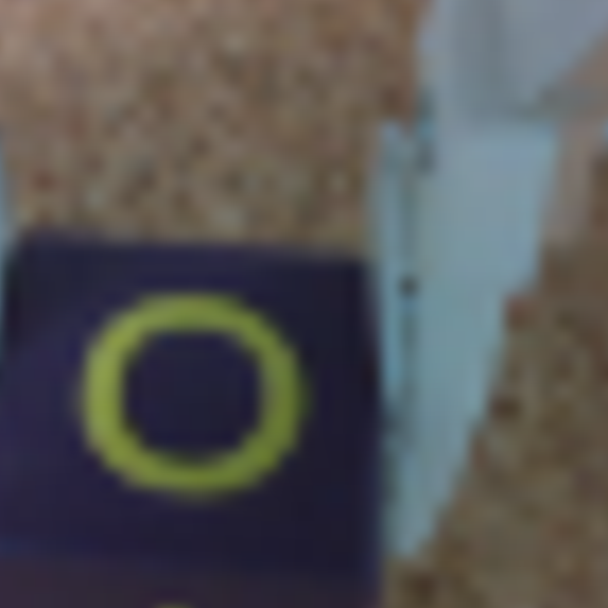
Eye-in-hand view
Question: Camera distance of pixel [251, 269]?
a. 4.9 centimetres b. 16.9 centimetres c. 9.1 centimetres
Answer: b

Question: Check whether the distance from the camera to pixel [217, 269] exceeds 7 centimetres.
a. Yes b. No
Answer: a

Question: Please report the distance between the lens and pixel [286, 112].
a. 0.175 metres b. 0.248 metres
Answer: b

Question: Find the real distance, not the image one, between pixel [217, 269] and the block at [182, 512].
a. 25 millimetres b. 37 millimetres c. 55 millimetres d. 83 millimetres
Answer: a

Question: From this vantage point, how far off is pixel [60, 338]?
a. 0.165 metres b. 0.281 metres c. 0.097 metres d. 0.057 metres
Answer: a

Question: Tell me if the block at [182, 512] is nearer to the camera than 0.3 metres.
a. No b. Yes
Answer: b

